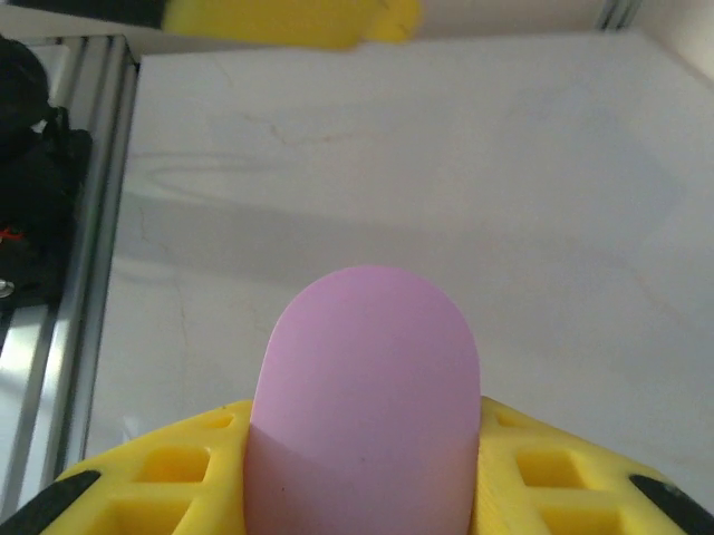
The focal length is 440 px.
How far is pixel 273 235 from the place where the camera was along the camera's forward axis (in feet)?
1.186

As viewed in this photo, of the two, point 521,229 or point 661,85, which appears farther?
point 661,85

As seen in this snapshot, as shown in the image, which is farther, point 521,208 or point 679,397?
point 521,208

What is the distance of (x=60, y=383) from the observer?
0.908ft

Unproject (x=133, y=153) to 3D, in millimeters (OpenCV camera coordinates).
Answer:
(-213, -110, 419)

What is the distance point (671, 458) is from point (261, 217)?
33.4 centimetres

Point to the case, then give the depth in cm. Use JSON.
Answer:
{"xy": [366, 379], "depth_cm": 8.1}

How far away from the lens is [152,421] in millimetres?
265

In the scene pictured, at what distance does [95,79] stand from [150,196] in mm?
218

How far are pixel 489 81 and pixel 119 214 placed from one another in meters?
0.437

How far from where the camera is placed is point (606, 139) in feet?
1.541

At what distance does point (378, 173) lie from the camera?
41.6cm

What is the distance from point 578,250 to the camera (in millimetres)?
369

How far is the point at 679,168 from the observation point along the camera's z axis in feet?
1.461

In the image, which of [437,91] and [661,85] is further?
[661,85]

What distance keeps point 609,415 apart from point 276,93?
1.450 feet

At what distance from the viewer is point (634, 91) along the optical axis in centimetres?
53.6

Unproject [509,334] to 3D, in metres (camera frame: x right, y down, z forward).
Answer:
(0.111, 0.048, 0.314)
